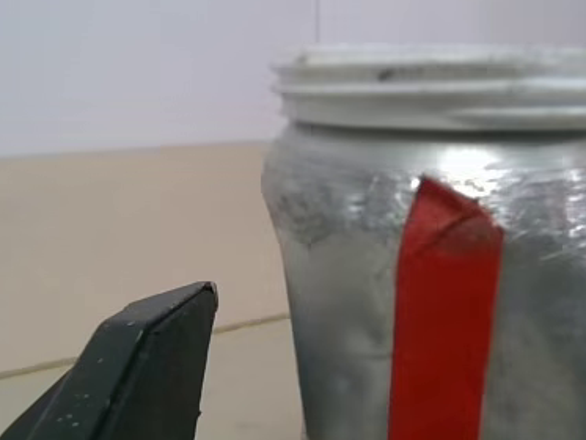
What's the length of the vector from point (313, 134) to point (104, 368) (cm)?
3.4 cm

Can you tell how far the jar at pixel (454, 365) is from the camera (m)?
0.060 m

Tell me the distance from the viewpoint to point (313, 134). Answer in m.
0.066 m

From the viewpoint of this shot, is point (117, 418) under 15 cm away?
yes

